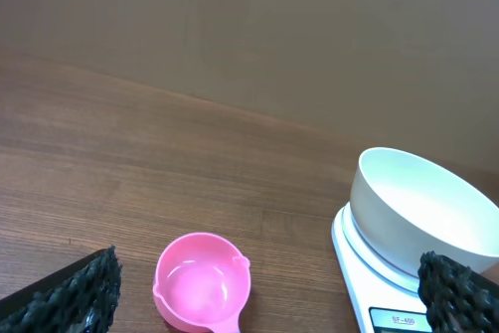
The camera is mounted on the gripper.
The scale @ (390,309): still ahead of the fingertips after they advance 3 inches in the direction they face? Yes.
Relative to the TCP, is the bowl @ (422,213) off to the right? Yes.
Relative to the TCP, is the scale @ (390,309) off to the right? Yes.
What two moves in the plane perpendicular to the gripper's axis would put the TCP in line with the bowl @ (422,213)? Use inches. 7.1 right, 6.6 down
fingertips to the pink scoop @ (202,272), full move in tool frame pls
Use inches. 2.5 left, 5.3 down, 5.0 forward
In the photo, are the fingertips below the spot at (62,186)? Yes.
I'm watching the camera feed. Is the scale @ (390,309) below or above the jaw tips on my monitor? Below.
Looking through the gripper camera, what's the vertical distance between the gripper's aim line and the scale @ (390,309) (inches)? 7.0 down
